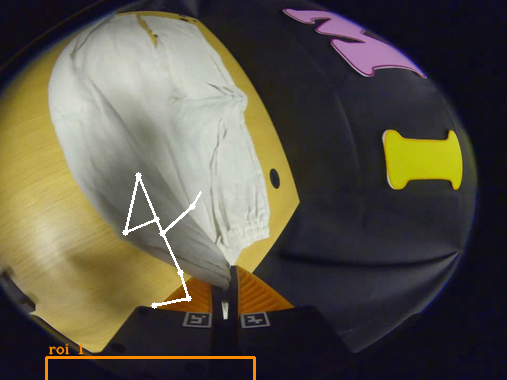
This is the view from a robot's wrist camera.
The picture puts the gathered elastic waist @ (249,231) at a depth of 276 millimeters.
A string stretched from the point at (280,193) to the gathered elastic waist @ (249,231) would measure 222 millimeters.
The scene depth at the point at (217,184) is 239 millimeters.
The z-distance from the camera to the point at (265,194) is 330 millimeters.
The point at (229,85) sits 323 millimeters from the camera.
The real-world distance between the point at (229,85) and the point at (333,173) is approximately 403 millimeters.
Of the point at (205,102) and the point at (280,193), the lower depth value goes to the point at (205,102).
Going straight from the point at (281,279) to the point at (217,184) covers 545 millimeters.
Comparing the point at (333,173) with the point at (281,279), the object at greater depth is the point at (281,279).
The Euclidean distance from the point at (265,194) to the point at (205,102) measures 225 millimeters.
